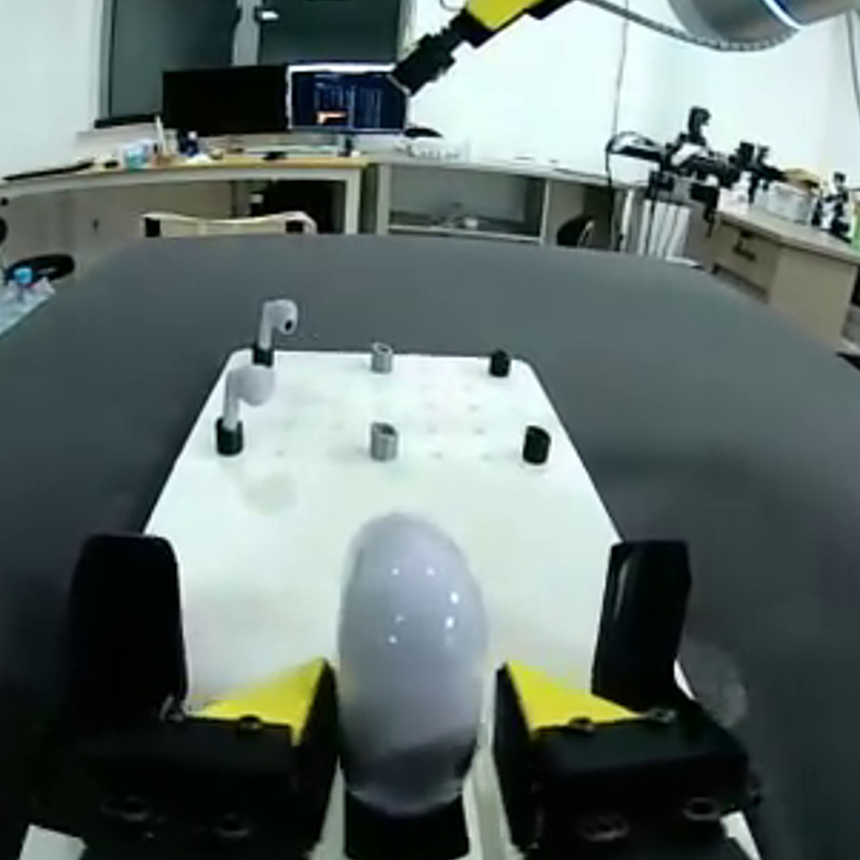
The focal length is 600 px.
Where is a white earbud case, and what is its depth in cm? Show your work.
Pixel: (415, 630)
Edges: (338, 661), (484, 671)
Apparent size = √((484 − 338)² + (671 − 661)²) = 146 px
Physical size ≈ 2.2 cm
Distance from the camera = focal length × physical size / apparent size = 600 × 2.2 / 146 = 9.0 cm
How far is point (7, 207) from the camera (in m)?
2.186
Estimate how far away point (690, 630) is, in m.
0.167
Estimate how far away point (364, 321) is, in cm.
38.6
